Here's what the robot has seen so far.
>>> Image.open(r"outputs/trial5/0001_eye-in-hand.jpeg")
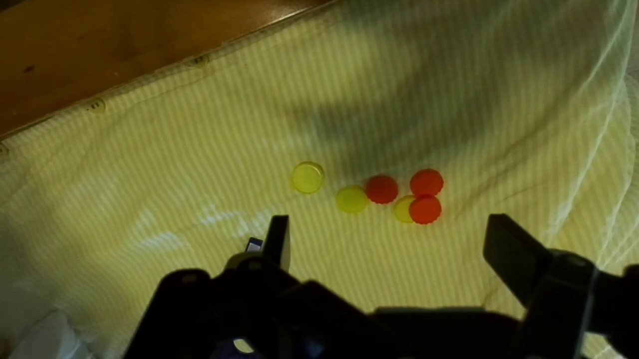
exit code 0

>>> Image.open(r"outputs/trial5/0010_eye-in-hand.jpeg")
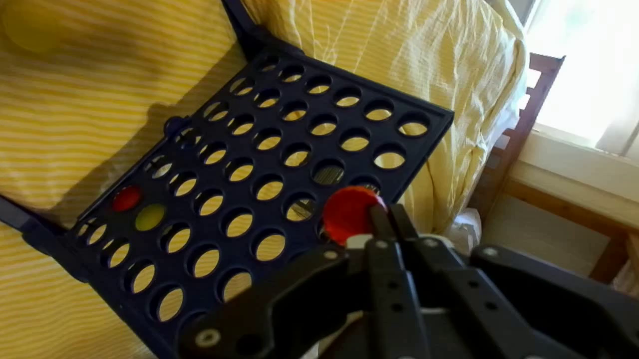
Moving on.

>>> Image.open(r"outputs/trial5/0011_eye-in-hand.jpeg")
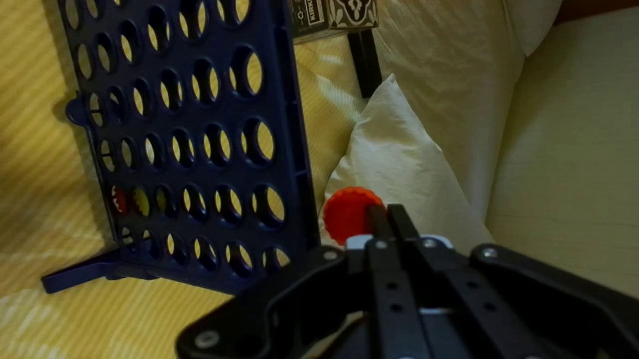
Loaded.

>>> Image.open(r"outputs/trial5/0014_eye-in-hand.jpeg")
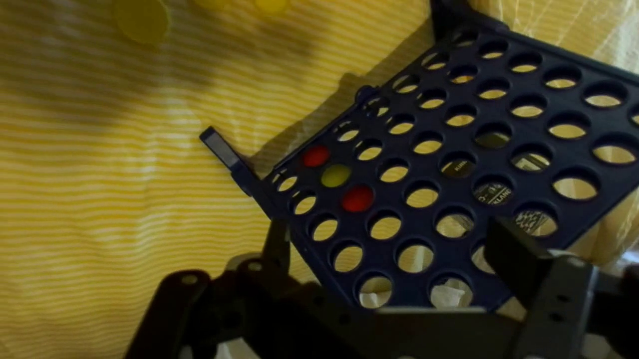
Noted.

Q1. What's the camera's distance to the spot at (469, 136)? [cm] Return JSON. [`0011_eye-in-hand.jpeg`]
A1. {"value_cm": 109.8}

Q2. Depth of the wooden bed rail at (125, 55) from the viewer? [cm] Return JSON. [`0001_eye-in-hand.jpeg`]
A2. {"value_cm": 24.8}

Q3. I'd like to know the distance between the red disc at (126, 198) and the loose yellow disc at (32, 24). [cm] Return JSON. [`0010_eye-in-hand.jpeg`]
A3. {"value_cm": 13.4}

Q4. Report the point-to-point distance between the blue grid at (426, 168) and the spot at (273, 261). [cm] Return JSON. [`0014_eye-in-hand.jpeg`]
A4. {"value_cm": 17.9}

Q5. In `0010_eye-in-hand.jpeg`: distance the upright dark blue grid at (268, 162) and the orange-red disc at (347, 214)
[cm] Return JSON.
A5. {"value_cm": 13.2}

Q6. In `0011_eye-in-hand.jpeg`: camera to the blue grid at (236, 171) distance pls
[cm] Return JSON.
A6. {"value_cm": 20.2}

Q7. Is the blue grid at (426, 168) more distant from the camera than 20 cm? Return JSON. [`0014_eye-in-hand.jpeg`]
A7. {"value": true}

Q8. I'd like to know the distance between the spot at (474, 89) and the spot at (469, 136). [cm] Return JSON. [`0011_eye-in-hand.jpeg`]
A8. {"value_cm": 14.7}

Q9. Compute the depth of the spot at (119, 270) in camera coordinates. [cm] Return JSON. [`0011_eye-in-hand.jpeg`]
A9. {"value_cm": 30.3}

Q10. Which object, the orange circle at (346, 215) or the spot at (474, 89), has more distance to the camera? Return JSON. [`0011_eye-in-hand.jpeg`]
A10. {"value": "spot at (474, 89)"}

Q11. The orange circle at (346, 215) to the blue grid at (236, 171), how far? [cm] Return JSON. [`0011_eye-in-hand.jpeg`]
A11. {"value_cm": 6.9}

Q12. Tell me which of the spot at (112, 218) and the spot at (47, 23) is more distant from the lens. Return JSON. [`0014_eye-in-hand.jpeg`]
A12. {"value": "spot at (112, 218)"}

